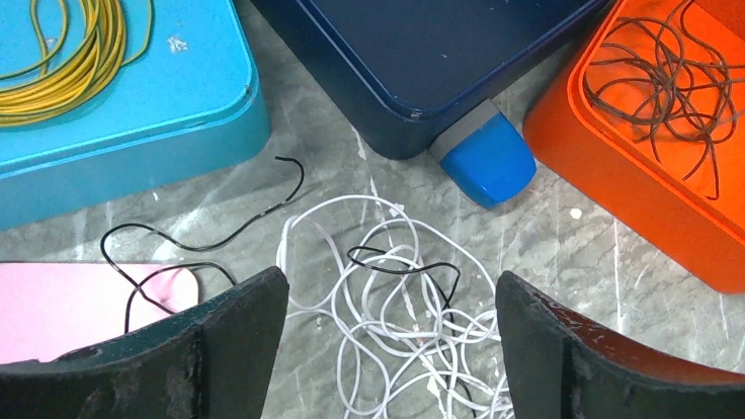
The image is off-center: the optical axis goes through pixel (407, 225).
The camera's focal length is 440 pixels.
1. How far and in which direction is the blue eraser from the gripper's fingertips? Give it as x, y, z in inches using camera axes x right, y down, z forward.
(1.9, -2.3, 3.6)
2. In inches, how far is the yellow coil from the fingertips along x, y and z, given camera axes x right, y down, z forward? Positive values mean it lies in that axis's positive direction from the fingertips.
(-7.1, -2.9, 2.2)
